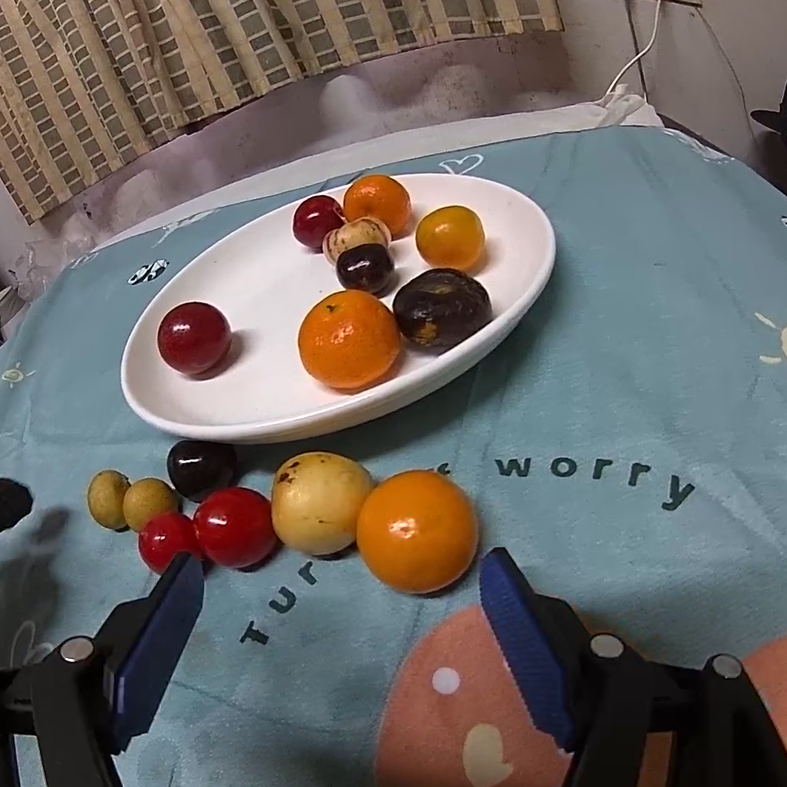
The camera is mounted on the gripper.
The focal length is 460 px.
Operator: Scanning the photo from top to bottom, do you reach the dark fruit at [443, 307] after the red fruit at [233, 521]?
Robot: no
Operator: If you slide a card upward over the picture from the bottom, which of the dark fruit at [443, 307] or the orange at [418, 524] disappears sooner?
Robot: the orange
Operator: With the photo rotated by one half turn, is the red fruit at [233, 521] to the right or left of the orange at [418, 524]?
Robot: right
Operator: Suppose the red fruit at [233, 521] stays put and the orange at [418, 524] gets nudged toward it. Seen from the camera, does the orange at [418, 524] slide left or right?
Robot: left
